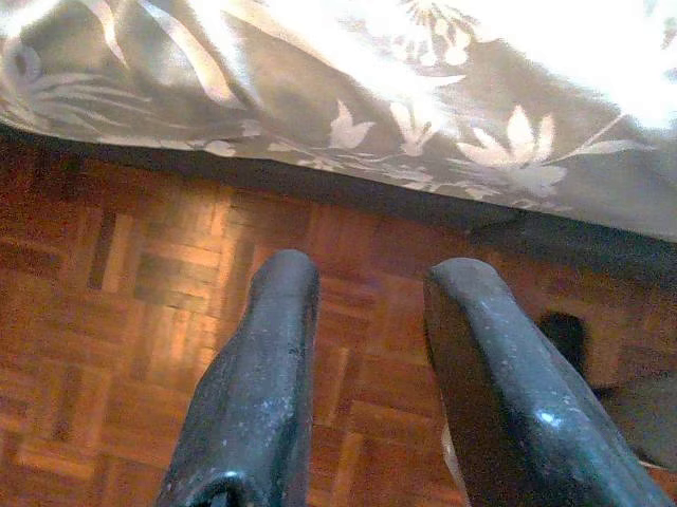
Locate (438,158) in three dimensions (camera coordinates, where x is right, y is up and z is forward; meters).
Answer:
(0.064, 0.062, 0.279)

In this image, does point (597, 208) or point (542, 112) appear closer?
point (542, 112)

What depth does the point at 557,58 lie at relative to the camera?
23.1 cm

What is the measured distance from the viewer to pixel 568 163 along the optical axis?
264 millimetres

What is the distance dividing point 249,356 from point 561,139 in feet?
0.828

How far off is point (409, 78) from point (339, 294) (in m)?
0.476

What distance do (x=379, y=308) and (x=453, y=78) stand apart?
0.484 meters

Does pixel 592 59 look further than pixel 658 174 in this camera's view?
No

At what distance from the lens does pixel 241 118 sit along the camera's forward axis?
0.294m

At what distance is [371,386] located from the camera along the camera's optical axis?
0.695m

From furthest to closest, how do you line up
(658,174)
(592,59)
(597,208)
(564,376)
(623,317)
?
(623,317), (597,208), (658,174), (592,59), (564,376)

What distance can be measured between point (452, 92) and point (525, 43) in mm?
45

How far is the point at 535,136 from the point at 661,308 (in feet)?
1.928

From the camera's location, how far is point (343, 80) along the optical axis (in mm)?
256

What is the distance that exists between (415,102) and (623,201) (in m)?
0.165

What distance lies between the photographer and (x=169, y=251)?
2.323 feet

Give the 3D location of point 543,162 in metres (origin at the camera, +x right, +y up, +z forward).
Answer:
(0.126, 0.057, 0.265)

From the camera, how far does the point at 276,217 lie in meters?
0.698

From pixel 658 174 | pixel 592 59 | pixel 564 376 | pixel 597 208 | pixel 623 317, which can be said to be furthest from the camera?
pixel 623 317

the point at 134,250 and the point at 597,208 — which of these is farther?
the point at 134,250

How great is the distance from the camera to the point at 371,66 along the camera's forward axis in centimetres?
24.9

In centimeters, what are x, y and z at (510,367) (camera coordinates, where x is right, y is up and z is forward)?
(2.5, -1.6, 6.2)

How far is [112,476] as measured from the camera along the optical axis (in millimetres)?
713
